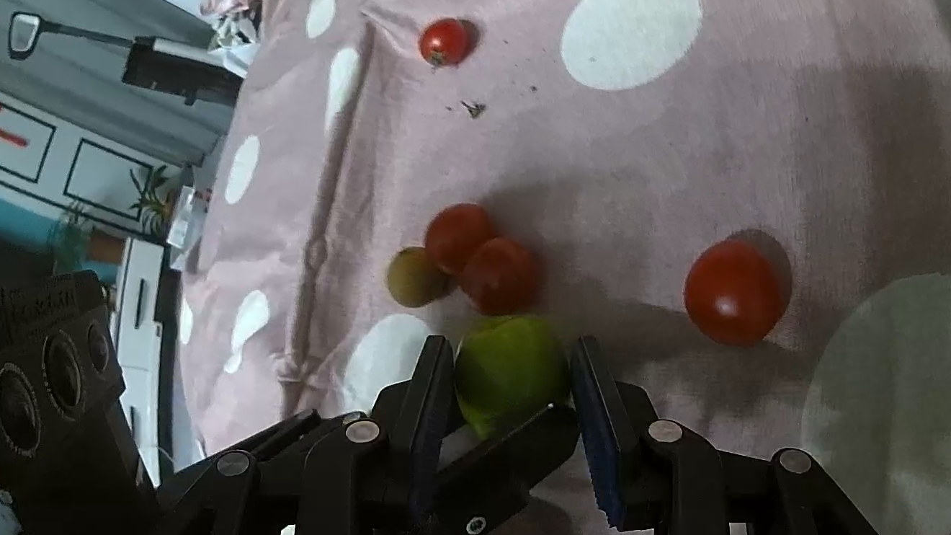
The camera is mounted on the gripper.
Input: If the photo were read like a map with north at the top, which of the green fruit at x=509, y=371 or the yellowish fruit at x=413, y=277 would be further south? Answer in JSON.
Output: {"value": "the green fruit"}
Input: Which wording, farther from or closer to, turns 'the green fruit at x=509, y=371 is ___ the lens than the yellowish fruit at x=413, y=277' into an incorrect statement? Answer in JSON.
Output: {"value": "farther from"}
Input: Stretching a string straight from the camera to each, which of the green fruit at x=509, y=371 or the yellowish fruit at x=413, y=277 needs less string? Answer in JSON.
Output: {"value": "the green fruit"}
